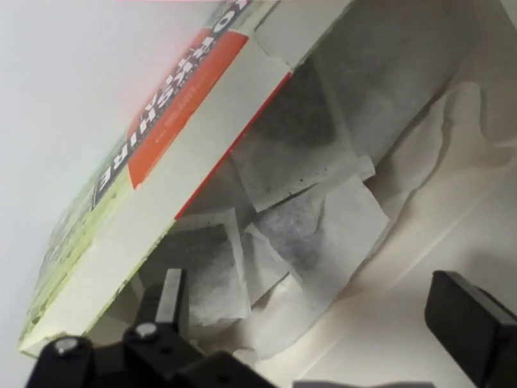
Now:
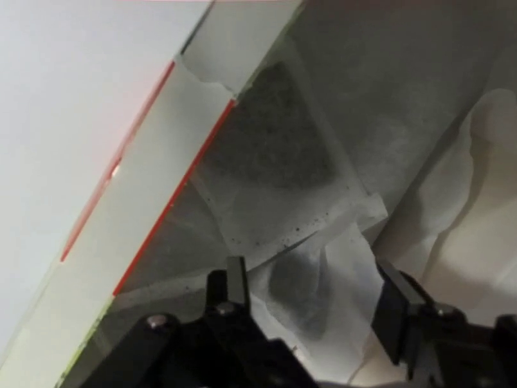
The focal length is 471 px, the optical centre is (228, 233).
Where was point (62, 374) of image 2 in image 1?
[124, 281]
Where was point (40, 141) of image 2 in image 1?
[67, 83]
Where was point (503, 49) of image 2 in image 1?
[471, 48]
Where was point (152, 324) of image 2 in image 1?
on the gripper
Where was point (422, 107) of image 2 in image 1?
[406, 88]
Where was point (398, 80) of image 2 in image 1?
[391, 64]
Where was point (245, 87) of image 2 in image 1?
[298, 63]
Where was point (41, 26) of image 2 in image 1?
out of view
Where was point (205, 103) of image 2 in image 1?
[267, 72]
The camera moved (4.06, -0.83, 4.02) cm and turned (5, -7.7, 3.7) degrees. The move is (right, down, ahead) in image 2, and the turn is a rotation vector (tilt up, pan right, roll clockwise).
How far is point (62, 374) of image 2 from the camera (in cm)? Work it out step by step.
In image 1: (124, 281)
Lens distortion: small
With the camera's turn undone = (124, 281) rotated by (-5, 7.7, -3.7) degrees = (193, 326)
Parallax in x = 193 − 62 = 131 px
Pixels from centre = 193 − 228 = -35 px
Depth = (focal length × move right − pixels from centre × move ahead) / parallax = (471 × 4.06 − (-35) × 4.02) / 131 = (1912.26 − (-140.7)) / 131 = 2052.96 / 131 = 15.7 cm
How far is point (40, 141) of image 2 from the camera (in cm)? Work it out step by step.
In image 1: (67, 83)
Lens distortion: small
With the camera's turn undone = (67, 83) rotated by (-5, 7.7, -3.7) degrees = (130, 140)
Parallax in x = 130 − 40 = 90 px
Pixels from centre = 130 − 228 = -98 px
Depth = (focal length × move right − pixels from centre × move ahead) / parallax = (471 × 4.06 − (-98) × 4.02) / 90 = (1912.26 − (-393.96)) / 90 = 2306.22 / 90 = 25.6 cm
